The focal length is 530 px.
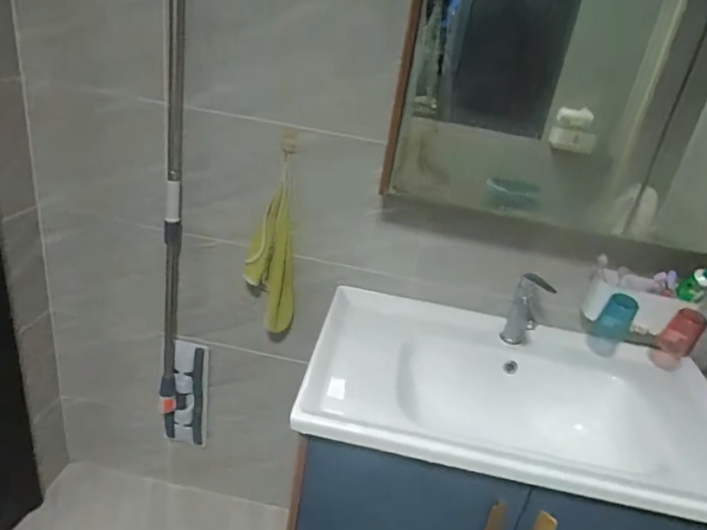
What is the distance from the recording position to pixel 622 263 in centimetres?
111.4

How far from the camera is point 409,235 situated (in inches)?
47.44

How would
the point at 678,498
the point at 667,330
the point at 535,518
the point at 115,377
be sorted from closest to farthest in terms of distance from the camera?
the point at 678,498, the point at 535,518, the point at 667,330, the point at 115,377

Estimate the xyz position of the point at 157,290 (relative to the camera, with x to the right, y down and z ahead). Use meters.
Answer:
(-0.492, 0.064, 1.328)

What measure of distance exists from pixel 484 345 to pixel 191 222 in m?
0.743

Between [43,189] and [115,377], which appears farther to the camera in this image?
[115,377]

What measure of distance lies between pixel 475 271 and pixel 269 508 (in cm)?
94.6

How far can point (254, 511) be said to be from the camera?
5.096ft

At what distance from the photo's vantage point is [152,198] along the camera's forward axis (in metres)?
1.204

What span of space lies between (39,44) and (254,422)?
1026mm

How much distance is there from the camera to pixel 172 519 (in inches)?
59.86

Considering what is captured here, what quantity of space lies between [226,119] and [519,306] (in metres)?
0.768

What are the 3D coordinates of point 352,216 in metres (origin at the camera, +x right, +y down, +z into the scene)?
(-0.003, -0.112, 1.233)

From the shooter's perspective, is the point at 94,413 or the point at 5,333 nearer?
the point at 5,333

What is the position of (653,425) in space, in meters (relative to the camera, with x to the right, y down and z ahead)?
(0.647, 0.346, 1.141)

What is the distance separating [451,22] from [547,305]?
0.648 meters

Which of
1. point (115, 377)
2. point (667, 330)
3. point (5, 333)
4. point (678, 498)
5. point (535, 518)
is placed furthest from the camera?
point (115, 377)

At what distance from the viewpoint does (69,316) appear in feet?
4.552

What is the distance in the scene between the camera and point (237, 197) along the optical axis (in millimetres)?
1205

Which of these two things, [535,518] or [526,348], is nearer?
[535,518]

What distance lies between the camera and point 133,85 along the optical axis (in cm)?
104.5

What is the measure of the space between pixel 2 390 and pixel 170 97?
35.84 inches

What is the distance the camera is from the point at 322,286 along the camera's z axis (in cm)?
126.2
